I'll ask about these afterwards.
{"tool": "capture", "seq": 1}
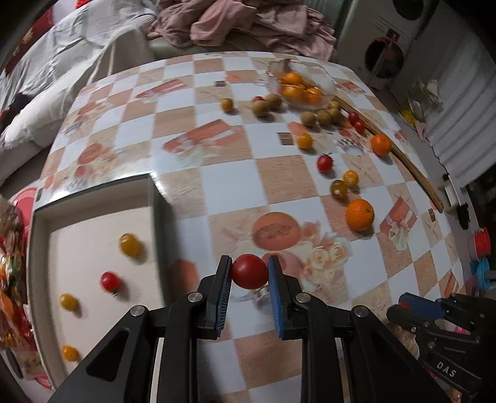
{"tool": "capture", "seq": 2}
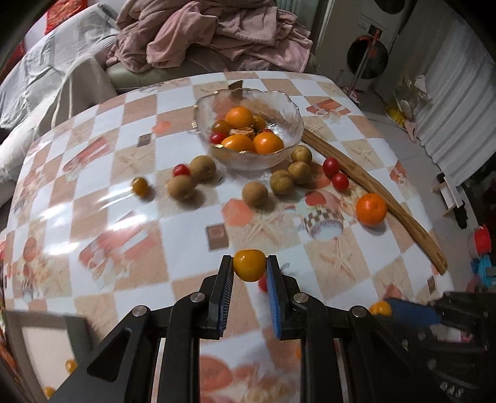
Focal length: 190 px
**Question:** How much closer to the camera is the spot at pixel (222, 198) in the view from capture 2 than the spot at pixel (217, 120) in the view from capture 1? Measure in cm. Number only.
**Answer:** 5.4

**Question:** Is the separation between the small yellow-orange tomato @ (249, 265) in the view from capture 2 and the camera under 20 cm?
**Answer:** Yes.

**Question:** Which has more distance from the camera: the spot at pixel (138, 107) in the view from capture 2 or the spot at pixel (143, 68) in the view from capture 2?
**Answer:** spot at pixel (143, 68) in the view from capture 2

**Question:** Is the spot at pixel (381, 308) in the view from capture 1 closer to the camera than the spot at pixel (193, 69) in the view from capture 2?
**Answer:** Yes.

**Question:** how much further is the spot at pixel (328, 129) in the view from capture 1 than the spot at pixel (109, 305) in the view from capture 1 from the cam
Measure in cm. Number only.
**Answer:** 13.1

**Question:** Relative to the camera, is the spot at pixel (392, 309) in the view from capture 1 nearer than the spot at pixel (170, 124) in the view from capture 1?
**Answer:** Yes.

